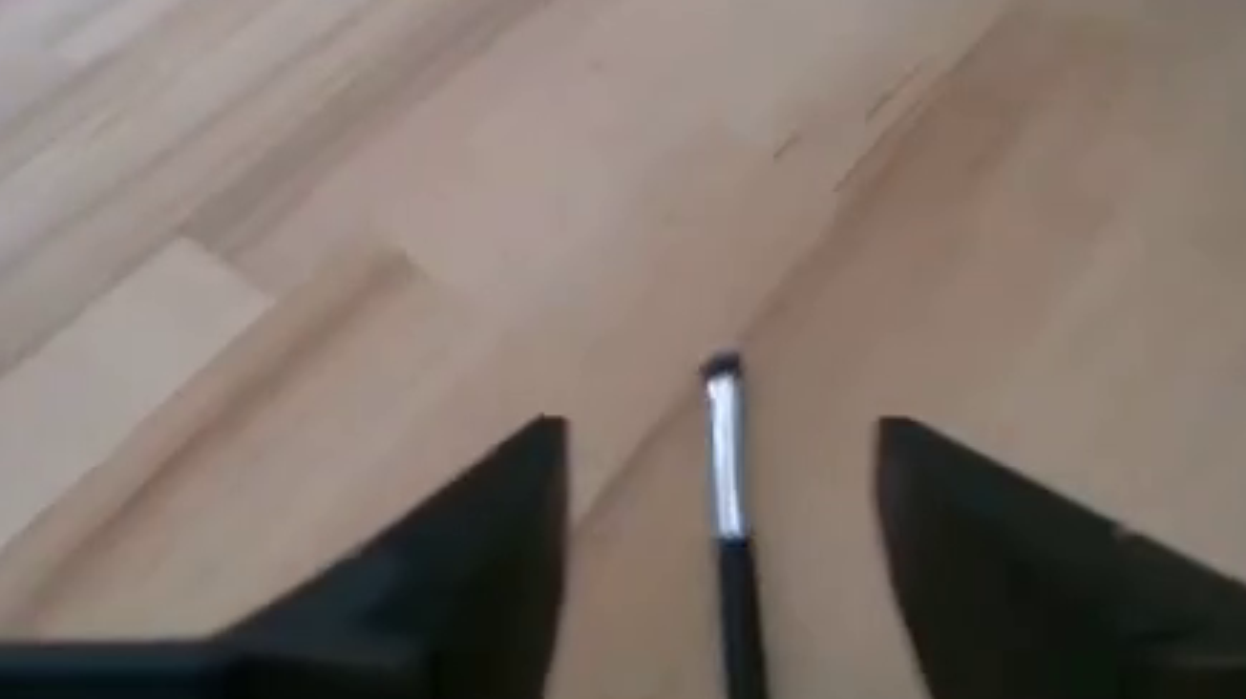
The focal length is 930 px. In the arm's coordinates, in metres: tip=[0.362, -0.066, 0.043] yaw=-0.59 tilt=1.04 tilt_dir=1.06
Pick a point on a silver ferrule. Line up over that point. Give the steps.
Silver ferrule: pixel (723, 385)
Spot straight below the gripper: (747, 619)
Error right in the picture: about -0.001 m
Error up in the picture: about 0.044 m
Picture right, in the arm's axes = (cos(yaw), sin(yaw)) = (cos(-0.59), sin(-0.59)) = (0.831, -0.556)
Picture up, in the arm's axes = (-sin(yaw), cos(yaw)) = (0.556, 0.831)
Move = error right * picture right + error up * picture up = -0.001 * (0.831, -0.556) + 0.044 * (0.556, 0.831) = (0.024, 0.037) m
Goal = tip + move = (0.362, -0.066) + (0.024, 0.037) = (0.386, -0.029) m
Distance to move = sqrt(0.024^2 + 0.037^2) = 0.044 m
Already lined up (within 0.02 m)? 0.044 >= 0.02, so no
